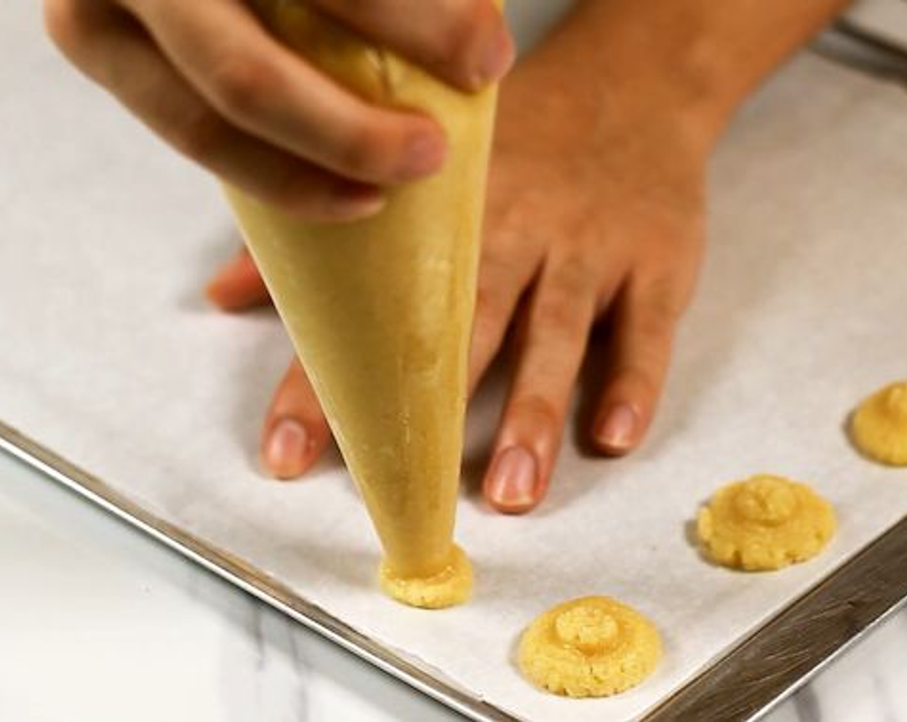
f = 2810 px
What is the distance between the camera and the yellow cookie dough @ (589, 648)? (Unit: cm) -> 66.4
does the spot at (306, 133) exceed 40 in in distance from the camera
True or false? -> False
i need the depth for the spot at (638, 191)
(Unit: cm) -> 80.7
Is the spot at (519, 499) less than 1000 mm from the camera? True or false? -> True
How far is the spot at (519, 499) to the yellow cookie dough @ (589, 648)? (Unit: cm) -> 6.0
